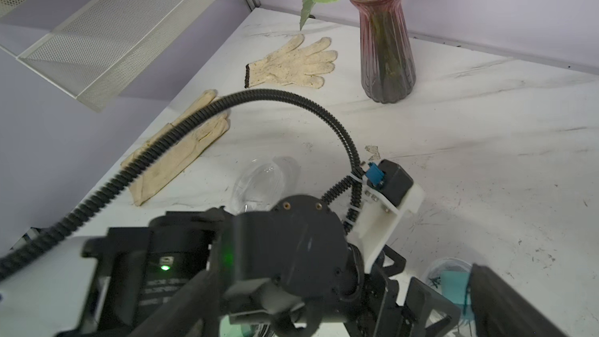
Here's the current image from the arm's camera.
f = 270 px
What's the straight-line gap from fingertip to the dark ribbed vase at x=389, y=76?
Distance from the claw tips to the dark ribbed vase at x=389, y=76 is estimated at 40.9 centimeters.
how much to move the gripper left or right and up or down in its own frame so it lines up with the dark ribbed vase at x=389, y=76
The sideways and vertical offset from the gripper's axis to the dark ribbed vase at x=389, y=76 is 8.2 centimeters to the right and 4.4 centimeters down.
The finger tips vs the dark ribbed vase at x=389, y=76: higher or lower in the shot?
The finger tips are lower in the shot.
